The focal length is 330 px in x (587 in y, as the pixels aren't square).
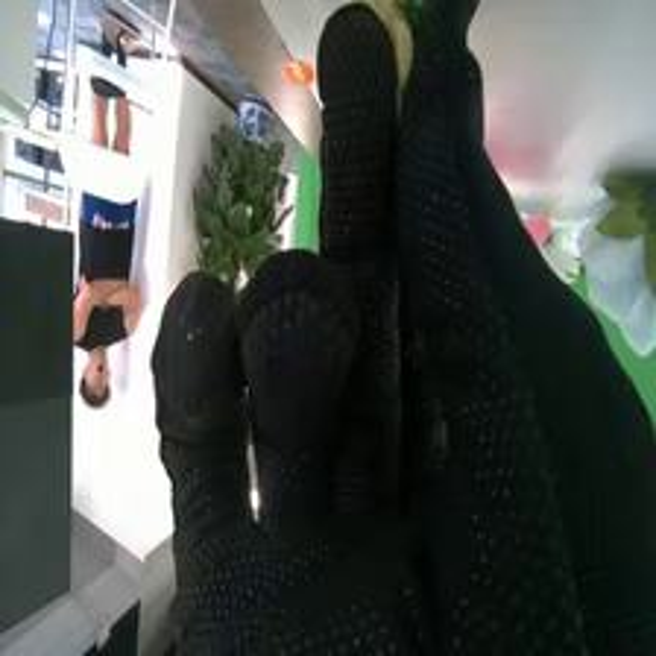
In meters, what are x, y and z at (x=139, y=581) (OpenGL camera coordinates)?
(-1.611, -1.205, -2.752)

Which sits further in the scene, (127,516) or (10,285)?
(127,516)

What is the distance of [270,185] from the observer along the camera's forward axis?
2777 millimetres

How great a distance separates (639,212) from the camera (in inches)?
5.21

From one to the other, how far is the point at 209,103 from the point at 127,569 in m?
2.334

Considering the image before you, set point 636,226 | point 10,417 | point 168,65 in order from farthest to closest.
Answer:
point 168,65, point 10,417, point 636,226

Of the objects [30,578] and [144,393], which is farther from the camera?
[144,393]

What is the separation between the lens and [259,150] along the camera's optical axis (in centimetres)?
275.4

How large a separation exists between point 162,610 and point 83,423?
1.156 meters

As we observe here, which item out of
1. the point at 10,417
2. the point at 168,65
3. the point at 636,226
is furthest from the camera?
the point at 168,65

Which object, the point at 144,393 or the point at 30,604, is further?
the point at 144,393

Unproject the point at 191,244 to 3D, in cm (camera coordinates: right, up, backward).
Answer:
(-120.4, 39.6, -285.1)

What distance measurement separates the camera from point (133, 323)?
274.0cm

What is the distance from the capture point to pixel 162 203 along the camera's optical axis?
105.83 inches

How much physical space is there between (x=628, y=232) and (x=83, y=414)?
11.816 ft

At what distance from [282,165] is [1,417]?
2521 millimetres

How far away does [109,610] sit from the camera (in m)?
2.542

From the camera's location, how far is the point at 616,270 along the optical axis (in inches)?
5.30

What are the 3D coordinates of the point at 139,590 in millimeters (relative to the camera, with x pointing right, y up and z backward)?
(-1593, -1233, -2721)

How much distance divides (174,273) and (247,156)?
2.724 feet

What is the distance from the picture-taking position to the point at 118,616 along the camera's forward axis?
2.530 m

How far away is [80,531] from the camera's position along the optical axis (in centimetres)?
288.4

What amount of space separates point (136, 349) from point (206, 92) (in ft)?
4.448
